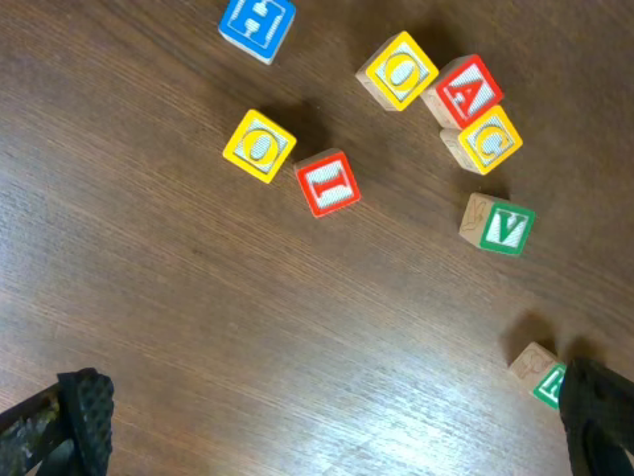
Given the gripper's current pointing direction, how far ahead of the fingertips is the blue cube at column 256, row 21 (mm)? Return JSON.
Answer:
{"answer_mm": 172}
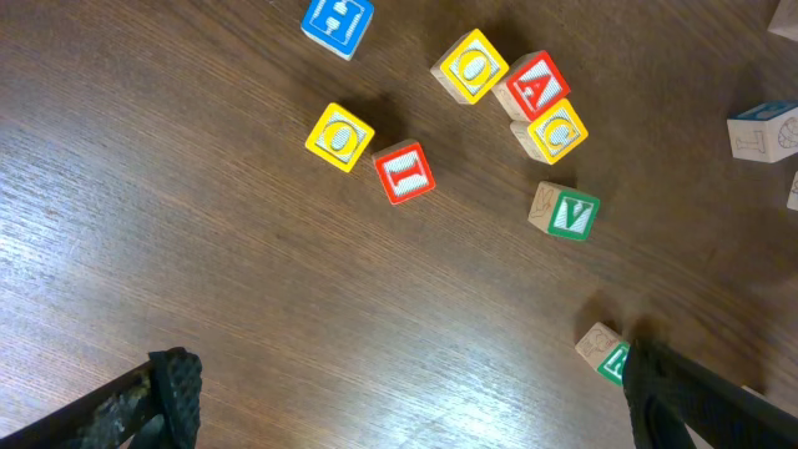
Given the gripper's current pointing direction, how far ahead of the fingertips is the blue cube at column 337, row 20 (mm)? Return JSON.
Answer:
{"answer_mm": 173}
